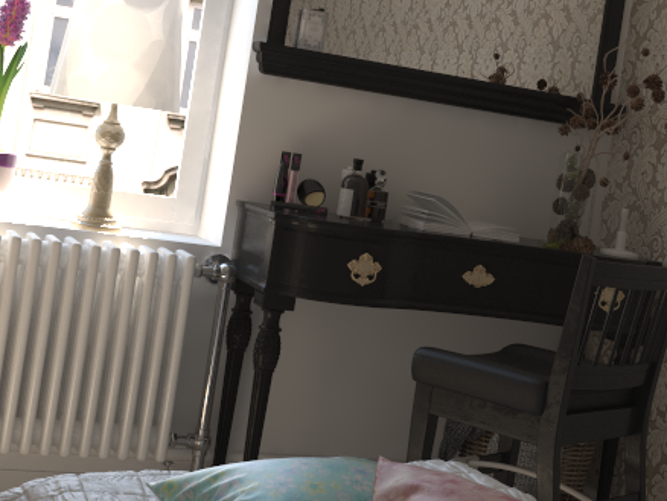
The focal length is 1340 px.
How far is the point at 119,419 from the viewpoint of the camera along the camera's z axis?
3.43m

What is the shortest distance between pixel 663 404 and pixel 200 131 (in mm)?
1457

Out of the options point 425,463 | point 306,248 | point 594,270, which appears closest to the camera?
point 425,463

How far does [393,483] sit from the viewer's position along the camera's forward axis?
57.7 inches

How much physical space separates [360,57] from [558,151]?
2.20 ft

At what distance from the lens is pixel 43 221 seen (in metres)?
3.53

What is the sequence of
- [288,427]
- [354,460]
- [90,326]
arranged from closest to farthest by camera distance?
[354,460], [90,326], [288,427]

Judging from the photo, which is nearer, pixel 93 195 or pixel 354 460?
pixel 354 460

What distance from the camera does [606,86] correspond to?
11.5 ft

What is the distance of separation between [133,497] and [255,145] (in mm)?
1846

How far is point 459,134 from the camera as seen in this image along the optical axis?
3754mm

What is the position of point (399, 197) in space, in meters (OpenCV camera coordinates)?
(0.18, -0.15, 3.72)

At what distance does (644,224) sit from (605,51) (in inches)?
21.1

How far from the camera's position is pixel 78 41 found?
3.38 meters

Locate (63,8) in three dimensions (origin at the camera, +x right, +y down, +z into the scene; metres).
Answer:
(-0.73, -0.65, 3.60)

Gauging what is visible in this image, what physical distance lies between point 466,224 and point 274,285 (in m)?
0.56

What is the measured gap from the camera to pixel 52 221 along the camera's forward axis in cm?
357

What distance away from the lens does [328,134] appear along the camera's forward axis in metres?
3.63

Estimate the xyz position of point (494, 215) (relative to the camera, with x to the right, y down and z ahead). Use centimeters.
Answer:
(46, -10, 382)

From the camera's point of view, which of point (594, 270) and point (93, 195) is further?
point (93, 195)

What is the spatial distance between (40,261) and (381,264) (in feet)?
2.71

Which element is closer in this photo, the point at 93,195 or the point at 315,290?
the point at 315,290

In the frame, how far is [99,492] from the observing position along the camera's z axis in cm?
181
